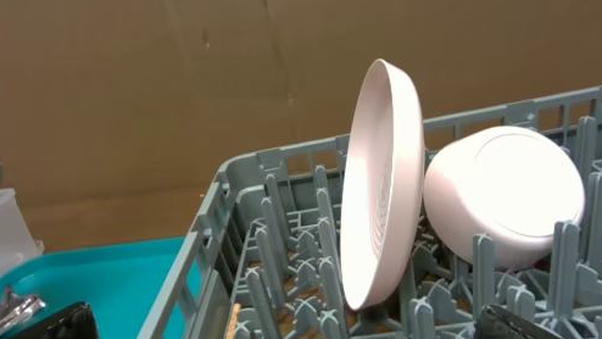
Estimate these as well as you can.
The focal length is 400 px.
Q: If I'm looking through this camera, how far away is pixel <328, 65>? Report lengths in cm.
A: Looks like 57.7cm.
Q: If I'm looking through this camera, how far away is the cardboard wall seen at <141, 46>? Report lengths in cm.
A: Looks like 60.2cm.
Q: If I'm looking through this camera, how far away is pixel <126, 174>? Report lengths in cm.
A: Looks like 70.8cm.
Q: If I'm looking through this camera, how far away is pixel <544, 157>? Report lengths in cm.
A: Looks like 30.6cm.
